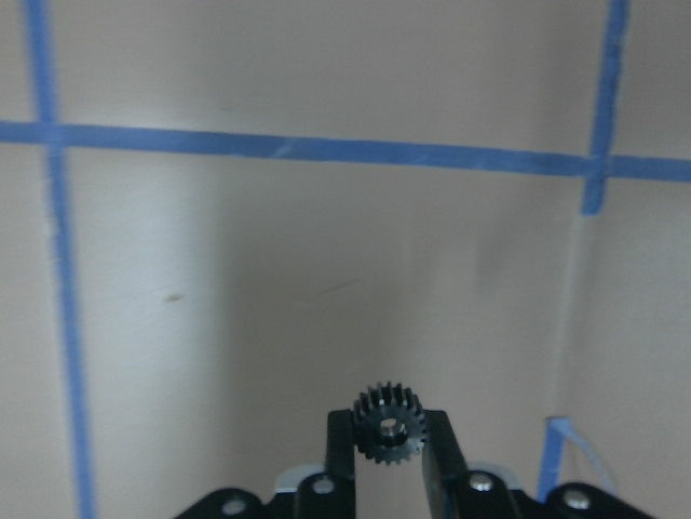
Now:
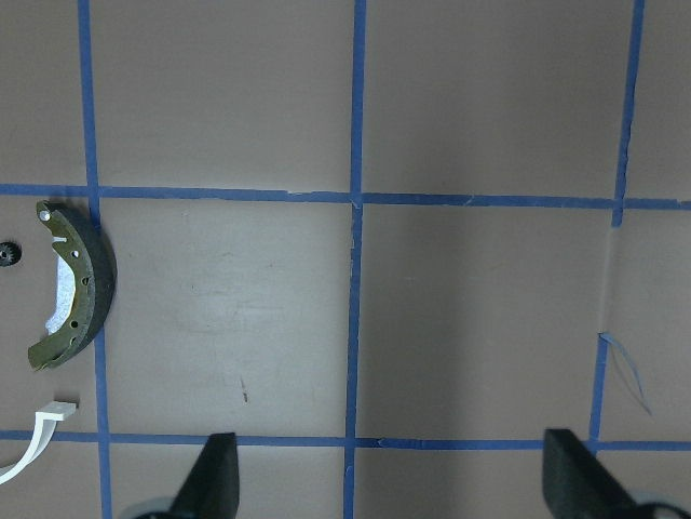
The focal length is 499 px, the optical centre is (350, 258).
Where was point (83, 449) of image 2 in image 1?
out of view
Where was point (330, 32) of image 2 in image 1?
out of view
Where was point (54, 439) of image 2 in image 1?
out of view
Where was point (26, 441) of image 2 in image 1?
out of view
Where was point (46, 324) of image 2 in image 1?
out of view
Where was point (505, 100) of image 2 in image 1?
out of view
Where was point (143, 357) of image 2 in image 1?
out of view
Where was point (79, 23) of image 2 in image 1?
out of view
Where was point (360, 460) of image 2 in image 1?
out of view
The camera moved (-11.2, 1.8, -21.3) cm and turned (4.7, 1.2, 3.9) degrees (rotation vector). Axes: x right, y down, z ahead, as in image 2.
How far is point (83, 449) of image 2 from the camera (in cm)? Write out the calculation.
In image 1: out of view, so can't triangulate
Estimated depth: about 49.0 cm
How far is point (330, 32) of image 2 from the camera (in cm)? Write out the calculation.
In image 1: out of view, so can't triangulate
Estimated depth: about 43.5 cm
